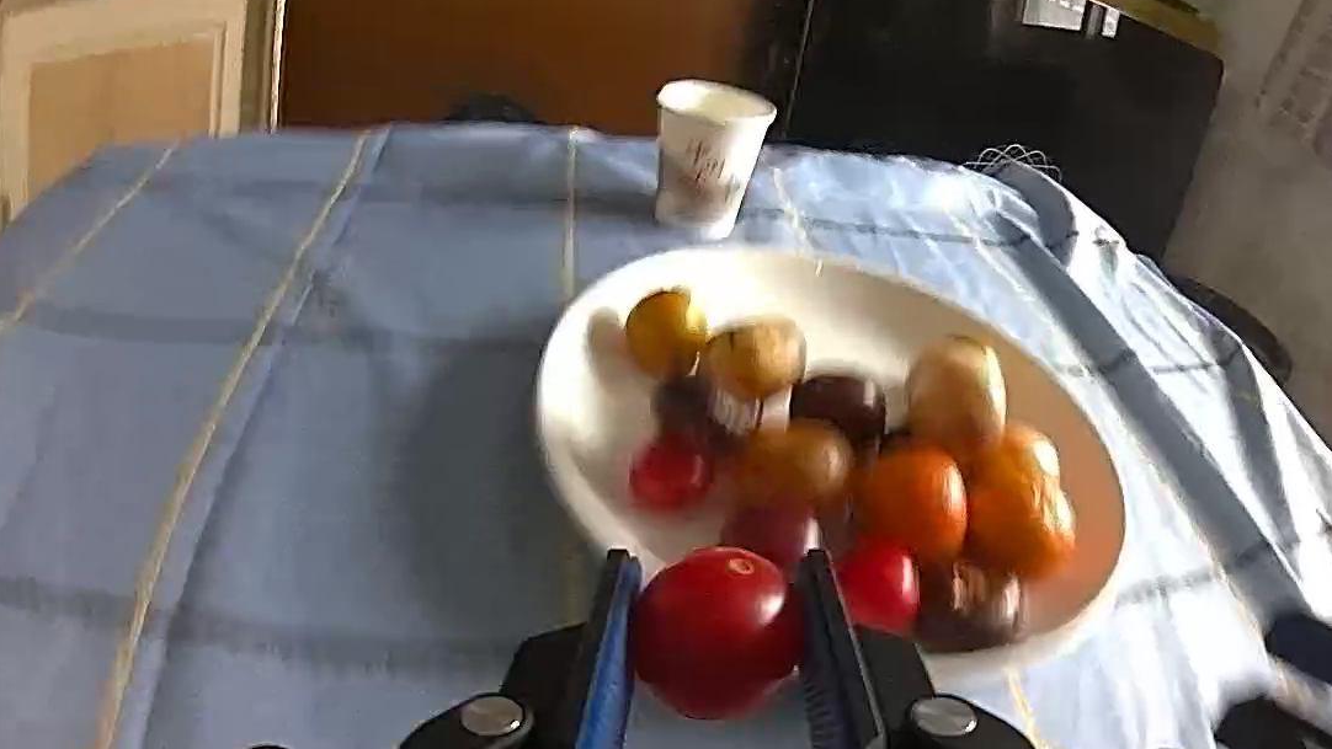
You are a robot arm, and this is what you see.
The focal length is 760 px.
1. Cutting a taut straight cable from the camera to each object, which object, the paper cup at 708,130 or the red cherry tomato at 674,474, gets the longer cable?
the paper cup
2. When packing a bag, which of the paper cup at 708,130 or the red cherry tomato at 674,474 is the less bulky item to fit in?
the red cherry tomato
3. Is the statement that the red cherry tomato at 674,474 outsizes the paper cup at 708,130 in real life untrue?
yes
